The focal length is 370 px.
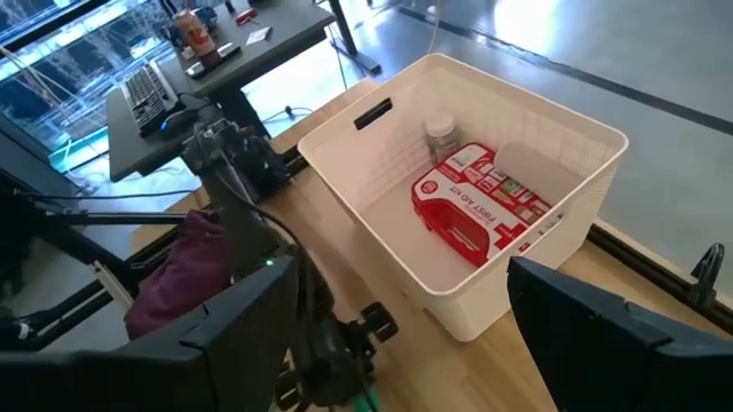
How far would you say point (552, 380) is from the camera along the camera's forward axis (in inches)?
3.29

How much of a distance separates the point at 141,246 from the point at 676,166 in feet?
6.489

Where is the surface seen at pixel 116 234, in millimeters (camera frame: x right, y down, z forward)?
(-701, 81, 1000)

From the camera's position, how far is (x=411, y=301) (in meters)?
0.617

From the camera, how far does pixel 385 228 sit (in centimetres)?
72.0

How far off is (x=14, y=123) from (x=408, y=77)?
13.068 feet

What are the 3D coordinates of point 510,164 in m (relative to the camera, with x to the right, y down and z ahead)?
(0.219, -0.065, 0.603)

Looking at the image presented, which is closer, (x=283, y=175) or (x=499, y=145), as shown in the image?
(x=499, y=145)

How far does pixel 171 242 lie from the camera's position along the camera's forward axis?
0.880m

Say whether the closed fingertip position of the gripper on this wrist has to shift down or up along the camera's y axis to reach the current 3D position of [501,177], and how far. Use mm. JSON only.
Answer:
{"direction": "up", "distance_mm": 61}

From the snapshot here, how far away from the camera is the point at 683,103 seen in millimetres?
1751

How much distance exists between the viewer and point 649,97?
72.19 inches

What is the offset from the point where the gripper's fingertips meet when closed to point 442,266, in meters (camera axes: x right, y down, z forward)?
(0.105, 0.087, 0.525)

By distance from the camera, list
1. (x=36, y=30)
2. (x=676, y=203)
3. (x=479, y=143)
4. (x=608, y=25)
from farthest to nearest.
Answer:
(x=36, y=30)
(x=608, y=25)
(x=676, y=203)
(x=479, y=143)

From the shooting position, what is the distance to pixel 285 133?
103.1 cm

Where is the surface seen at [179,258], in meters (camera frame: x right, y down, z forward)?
(-0.405, 0.112, 0.767)

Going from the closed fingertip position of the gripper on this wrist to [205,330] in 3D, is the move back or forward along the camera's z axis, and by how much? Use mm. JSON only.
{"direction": "back", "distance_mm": 45}

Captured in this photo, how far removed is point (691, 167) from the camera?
1.541 m

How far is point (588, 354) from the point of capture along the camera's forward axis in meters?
0.073

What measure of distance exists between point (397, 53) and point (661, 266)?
8.675ft

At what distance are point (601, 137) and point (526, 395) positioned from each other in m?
0.345

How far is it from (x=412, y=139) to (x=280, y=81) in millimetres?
2641

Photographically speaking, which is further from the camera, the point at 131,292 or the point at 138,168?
the point at 138,168

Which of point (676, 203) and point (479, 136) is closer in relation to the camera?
point (479, 136)

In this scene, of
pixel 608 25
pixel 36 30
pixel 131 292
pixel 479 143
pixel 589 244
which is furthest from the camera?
pixel 36 30

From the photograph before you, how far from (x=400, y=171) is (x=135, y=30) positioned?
3.653 metres

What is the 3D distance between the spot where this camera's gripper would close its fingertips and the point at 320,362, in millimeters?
288
